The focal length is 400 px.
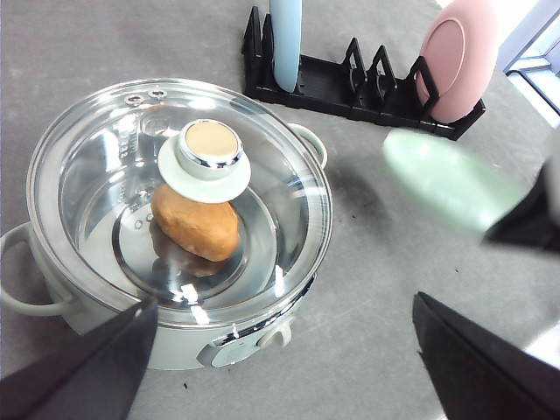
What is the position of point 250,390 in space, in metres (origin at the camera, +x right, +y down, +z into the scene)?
(-0.040, 0.180, 0.396)

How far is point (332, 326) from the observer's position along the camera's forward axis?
0.46 metres

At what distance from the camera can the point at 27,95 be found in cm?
49.4

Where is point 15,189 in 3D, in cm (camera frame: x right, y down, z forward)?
(-29.4, -2.1, 42.6)

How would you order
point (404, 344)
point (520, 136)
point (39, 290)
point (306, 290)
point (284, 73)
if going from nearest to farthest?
point (306, 290) < point (39, 290) < point (404, 344) < point (284, 73) < point (520, 136)

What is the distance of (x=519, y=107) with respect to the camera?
918 mm

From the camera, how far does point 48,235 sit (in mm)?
274

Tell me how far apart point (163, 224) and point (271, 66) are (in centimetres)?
32.3

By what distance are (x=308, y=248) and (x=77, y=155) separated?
20.9 centimetres

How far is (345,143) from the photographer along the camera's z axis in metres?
0.65

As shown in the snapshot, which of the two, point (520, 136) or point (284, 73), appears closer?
point (284, 73)

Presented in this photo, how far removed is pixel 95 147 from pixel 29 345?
0.18 meters

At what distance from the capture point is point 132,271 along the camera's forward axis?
0.38m

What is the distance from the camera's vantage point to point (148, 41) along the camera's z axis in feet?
2.04

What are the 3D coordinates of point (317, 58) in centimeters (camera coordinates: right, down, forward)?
(4.6, -27.0, 71.2)

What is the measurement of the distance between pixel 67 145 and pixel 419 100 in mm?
603

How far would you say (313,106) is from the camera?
0.66 m

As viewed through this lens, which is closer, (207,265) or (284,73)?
(207,265)

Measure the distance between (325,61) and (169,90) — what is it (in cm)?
41.4

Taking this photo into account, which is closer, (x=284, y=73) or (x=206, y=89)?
(x=206, y=89)

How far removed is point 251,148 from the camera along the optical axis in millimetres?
423

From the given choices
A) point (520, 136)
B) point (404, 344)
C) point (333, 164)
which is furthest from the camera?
point (520, 136)

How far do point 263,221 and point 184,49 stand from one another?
0.36 metres
